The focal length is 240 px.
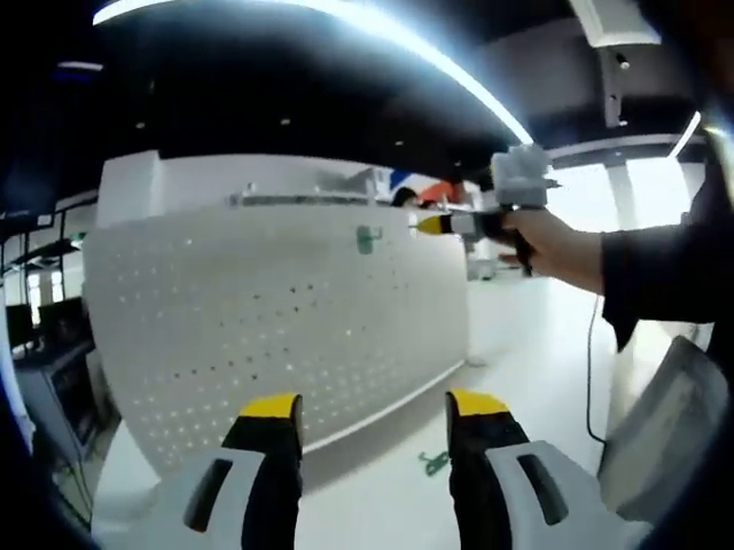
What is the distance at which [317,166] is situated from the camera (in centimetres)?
290.6

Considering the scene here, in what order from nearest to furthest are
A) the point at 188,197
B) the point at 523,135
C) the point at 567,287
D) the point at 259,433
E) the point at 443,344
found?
the point at 259,433
the point at 443,344
the point at 567,287
the point at 188,197
the point at 523,135

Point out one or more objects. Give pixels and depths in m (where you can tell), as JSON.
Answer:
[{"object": "white tabletop", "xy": [379, 493]}, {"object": "white pegboard mounting plate", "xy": [275, 309], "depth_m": 0.295}, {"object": "small green hook", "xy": [367, 238], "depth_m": 0.385}]

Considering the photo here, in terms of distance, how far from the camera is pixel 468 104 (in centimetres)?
234.9

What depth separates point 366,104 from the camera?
2204mm

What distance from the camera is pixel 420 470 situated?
0.247m

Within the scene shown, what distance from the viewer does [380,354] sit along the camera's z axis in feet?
1.306

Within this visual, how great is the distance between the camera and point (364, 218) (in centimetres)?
38.2

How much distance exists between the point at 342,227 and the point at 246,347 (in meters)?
0.218

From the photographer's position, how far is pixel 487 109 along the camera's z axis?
2.419m

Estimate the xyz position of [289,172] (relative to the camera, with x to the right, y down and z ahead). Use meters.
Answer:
(-1.002, -1.329, 2.689)

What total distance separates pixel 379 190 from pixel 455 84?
172.0cm

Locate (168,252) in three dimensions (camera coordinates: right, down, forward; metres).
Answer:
(-0.236, -0.032, 0.210)

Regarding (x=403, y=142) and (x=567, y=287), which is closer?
(x=567, y=287)

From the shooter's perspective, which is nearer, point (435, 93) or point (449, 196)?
point (435, 93)

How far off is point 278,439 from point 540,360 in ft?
1.982

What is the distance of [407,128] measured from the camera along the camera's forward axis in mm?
2771

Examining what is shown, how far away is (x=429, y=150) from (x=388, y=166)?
71.6cm
